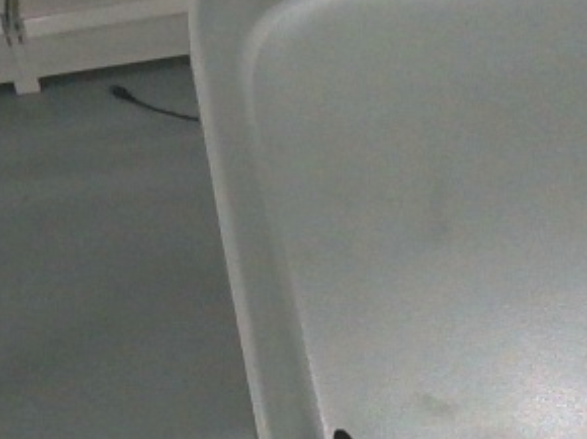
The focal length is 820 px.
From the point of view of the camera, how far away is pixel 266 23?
0.147 m

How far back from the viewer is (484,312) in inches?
4.63

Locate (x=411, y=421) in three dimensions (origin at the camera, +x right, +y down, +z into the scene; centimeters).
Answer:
(1.5, 2.7, 10.8)

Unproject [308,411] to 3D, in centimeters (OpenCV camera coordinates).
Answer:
(0.2, 2.5, 10.6)

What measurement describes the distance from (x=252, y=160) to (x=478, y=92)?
0.134ft

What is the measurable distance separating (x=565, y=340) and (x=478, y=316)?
12 mm

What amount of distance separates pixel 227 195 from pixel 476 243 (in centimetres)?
3.9

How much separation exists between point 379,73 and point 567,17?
0.118 feet

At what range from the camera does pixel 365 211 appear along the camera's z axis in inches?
5.05

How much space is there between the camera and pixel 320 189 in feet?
0.429

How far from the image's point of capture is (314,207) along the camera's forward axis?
129mm

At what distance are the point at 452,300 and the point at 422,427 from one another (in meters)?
0.020

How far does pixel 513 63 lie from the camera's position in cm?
14.6

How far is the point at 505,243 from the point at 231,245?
0.045m

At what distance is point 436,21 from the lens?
151 mm

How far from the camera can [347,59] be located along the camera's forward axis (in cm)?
14.6

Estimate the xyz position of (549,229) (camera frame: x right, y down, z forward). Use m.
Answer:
(0.038, 0.002, 0.126)

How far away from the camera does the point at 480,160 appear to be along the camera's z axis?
0.134m
